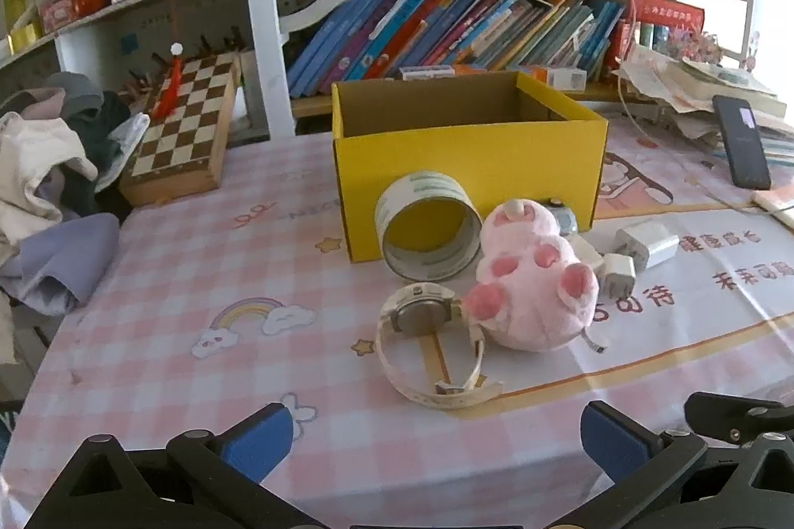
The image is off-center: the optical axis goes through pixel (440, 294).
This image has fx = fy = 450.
With the camera at the origin and axes x right, y forward, z up, what are the coordinates of the white tape roll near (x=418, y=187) in mm?
(-15, 327, 84)
The camera defines the axes x right, y forward, z up. What's the position of the pink plush toy relative to it in mm?
(59, 271, 2)
Write the position of the cream-strapped wristwatch relative to the camera as x, y, z, in mm, using the axes x right, y forward, z up.
(-13, 298, -6)
